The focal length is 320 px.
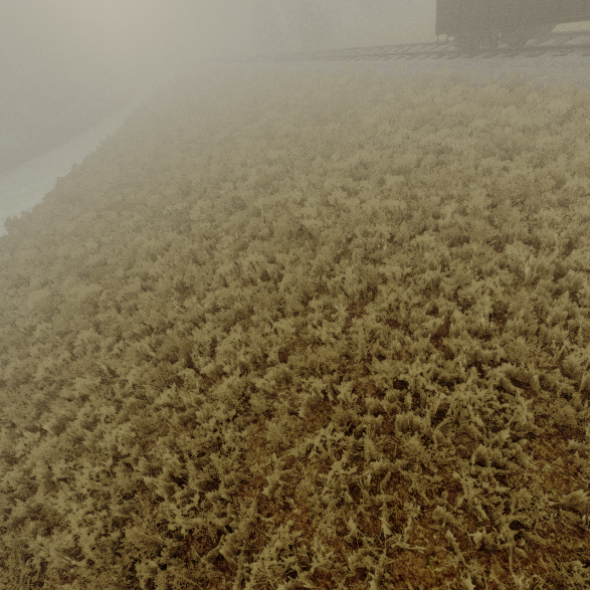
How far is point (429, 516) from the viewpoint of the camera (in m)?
4.02

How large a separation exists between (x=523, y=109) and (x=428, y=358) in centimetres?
963

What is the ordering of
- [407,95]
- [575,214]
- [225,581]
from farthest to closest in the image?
1. [407,95]
2. [575,214]
3. [225,581]

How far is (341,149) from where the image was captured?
12.3 m

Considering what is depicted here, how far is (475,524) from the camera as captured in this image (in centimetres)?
386

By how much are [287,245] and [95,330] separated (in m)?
5.80

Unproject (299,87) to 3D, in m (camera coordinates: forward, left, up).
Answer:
(21.50, -0.24, 13.73)

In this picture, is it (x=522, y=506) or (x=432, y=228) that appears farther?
(x=432, y=228)

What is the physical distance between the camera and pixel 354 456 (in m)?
4.73

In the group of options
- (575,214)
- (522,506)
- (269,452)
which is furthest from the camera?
(575,214)

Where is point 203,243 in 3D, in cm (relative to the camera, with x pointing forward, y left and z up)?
(990, 285, 159)

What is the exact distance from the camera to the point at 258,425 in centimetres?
546

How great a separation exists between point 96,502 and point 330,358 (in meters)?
4.24

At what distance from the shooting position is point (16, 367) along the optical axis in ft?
26.6

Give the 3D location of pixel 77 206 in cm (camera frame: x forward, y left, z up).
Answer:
(1646, 1132, 461)

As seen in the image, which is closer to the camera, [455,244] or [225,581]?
[225,581]

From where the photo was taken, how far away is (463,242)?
6780mm

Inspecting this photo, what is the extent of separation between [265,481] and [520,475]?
335cm

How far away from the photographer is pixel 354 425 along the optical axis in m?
5.05

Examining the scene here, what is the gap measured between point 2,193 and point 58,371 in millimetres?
31356

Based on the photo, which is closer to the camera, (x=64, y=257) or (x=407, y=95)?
(x=64, y=257)
